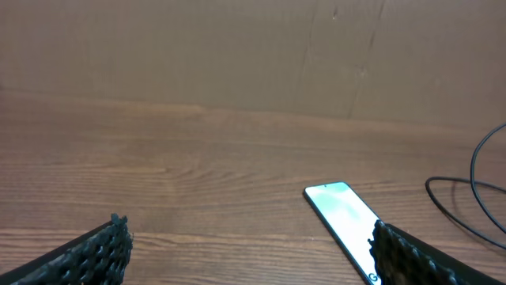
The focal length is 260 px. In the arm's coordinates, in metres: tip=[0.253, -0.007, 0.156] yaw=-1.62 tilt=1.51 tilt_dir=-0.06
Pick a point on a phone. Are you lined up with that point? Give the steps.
Phone: pixel (349, 218)
Going straight down, the gripper lands: below the image
Offset right in the image ≈ 0.146 m
Offset up in the image ≈ 0.175 m
Image right, in the arm's axes = (cos(yaw), sin(yaw)) = (cos(-1.62), sin(-1.62)) = (-0.049, -0.999)
Image up, in the arm's axes = (-sin(yaw), cos(yaw)) = (0.999, -0.049)
Move = offset right · image right + offset up · image up = 0.146 · (-0.049, -0.999) + 0.175 · (0.999, -0.049) = (0.168, -0.154) m
Target = tip + move = (0.253, -0.007) + (0.168, -0.154) = (0.421, -0.161) m
Distance to move = √(0.168² + (-0.154)²) = 0.228 m
Lined up (within 0.02 m)? 0.228 ≥ 0.02, so no
